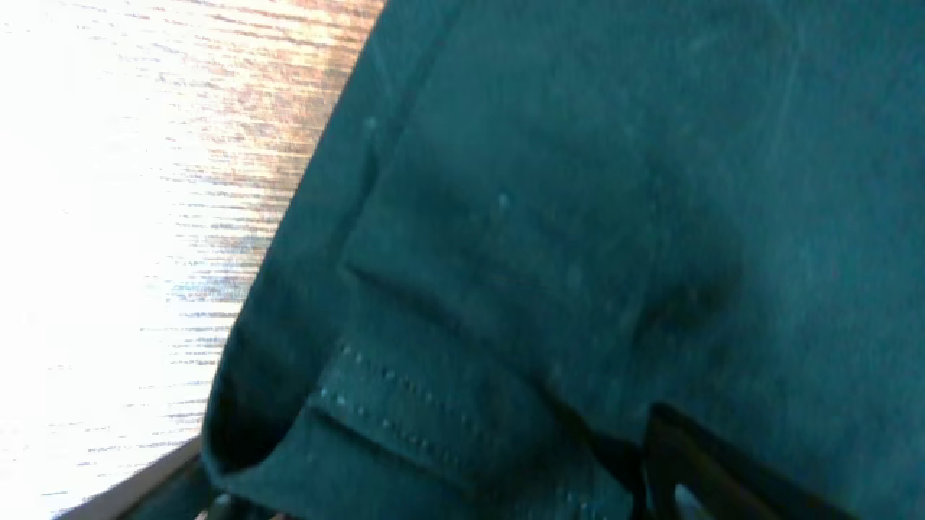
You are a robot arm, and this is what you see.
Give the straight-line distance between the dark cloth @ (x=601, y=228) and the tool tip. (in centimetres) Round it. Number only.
6

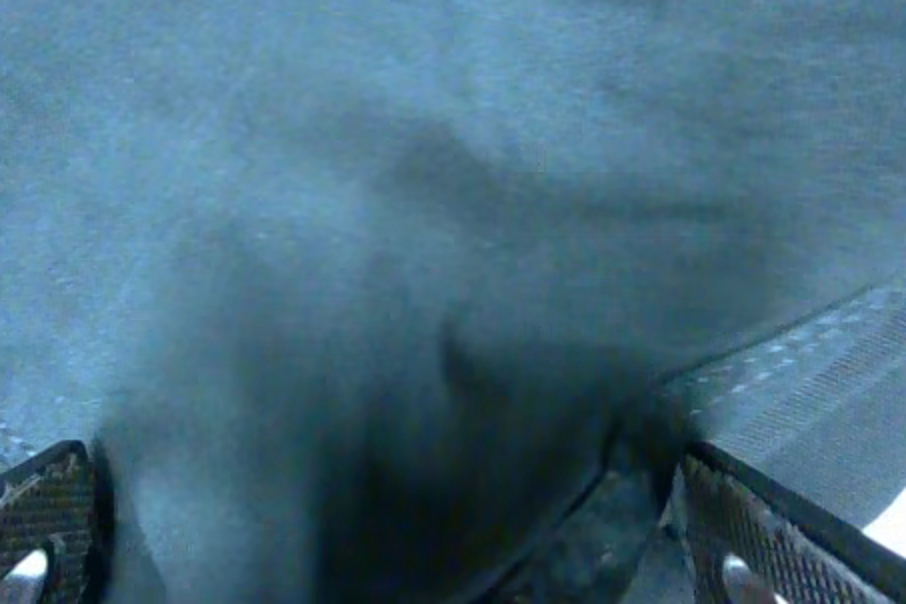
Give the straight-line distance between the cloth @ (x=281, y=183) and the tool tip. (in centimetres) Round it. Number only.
5

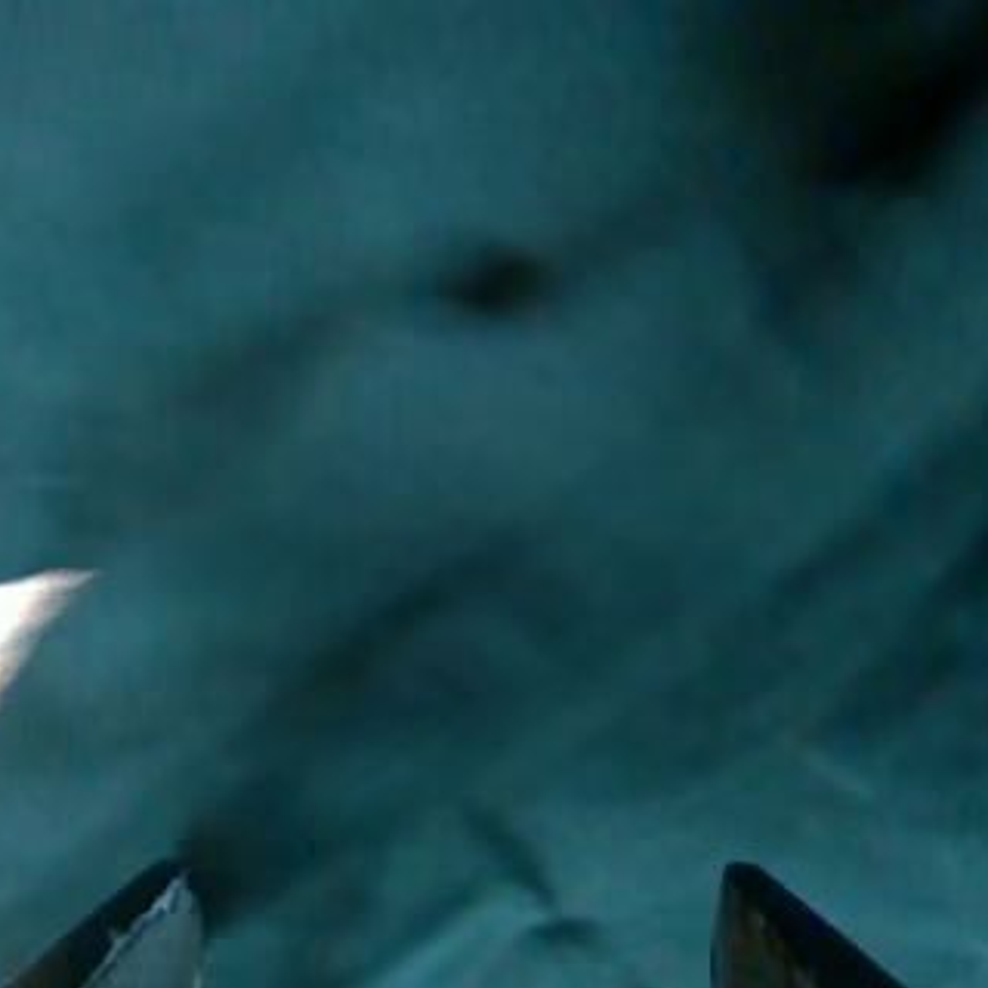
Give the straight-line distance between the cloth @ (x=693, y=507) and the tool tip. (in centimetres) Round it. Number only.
7

